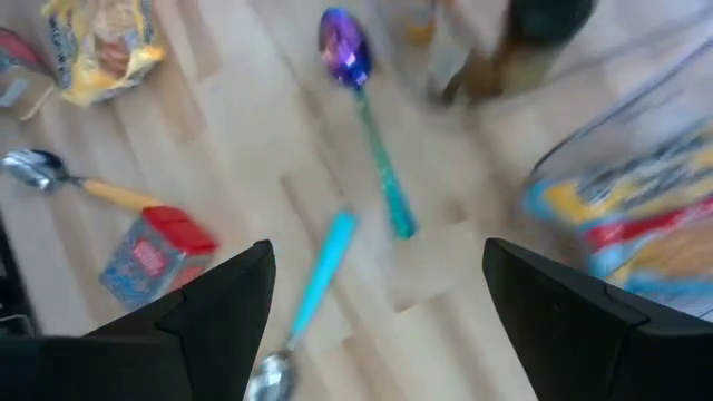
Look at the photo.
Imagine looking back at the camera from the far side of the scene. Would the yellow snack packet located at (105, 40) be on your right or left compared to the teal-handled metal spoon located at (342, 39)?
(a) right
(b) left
a

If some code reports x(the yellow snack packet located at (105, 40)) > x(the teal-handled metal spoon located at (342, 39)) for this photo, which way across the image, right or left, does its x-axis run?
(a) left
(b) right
a

